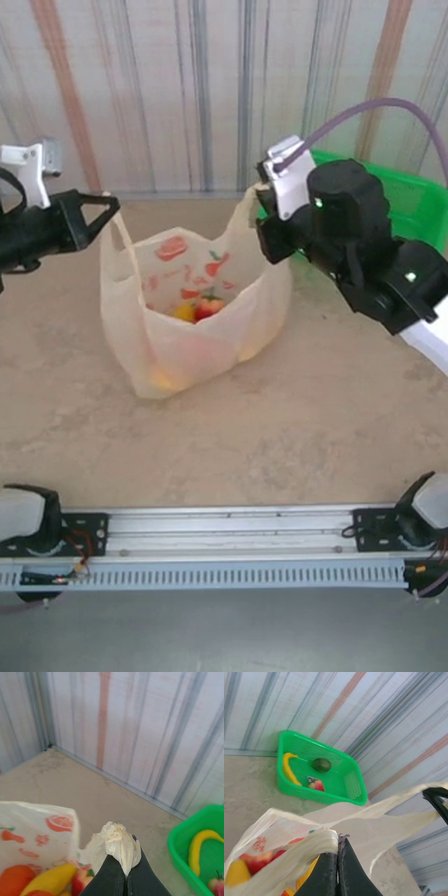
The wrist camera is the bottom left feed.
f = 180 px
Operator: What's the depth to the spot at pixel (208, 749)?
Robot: approx. 48.6 cm
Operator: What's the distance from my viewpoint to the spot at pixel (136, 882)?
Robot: approx. 5.6 cm
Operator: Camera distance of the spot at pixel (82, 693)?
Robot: approx. 63.8 cm
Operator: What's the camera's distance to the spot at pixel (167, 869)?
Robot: approx. 50.1 cm
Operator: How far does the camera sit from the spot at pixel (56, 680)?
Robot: approx. 67.3 cm
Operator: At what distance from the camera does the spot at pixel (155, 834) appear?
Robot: approx. 57.5 cm
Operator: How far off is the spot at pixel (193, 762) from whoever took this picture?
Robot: approx. 53.1 cm
